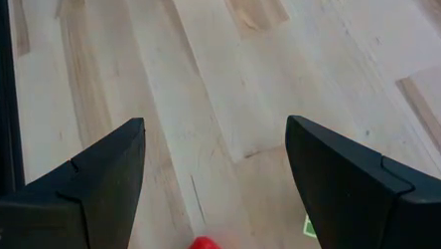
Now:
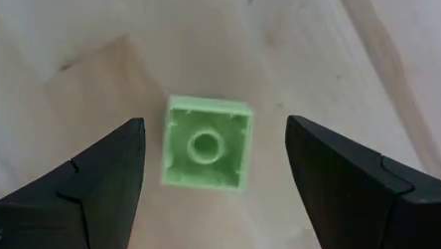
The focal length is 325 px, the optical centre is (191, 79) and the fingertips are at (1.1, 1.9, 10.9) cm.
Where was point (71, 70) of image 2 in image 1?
[251, 158]
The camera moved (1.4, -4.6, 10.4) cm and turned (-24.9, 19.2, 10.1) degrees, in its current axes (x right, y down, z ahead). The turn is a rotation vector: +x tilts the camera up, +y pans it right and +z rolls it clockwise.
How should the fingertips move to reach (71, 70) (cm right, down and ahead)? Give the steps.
Same point in image 1: (251, 158)
Lens distortion: small
Corrected for the turn = (251, 158) rotated by (24.9, -19.2, -10.1) degrees = (140, 12)
Shift in x = 140 - 71 = 69 px
Pixels from centre = 140 - 191 = -51 px
Depth = (focal length * move right - pixels from centre * move ahead) / shift = (325 * 1.4 - (-51) * 10.4) / 69 = (455 - (-530.4)) / 69 = 985.4 / 69 = 14.3 cm
Right of the camera = (x - centre x) * depth / focal length = (71 - 191) * 14.3 / 325 = -5.3 cm
Down from the camera = (y - centre y) * depth / focal length = (70 - 79) * 14.3 / 325 = -0.4 cm
From the fingertips = (right, down, depth) - fingertips = (-5.3, -0.4, 14.3) - (1.1, 1.9, 10.9) = (-6.4, -2.3, 3.4) cm
Between the fingers? no
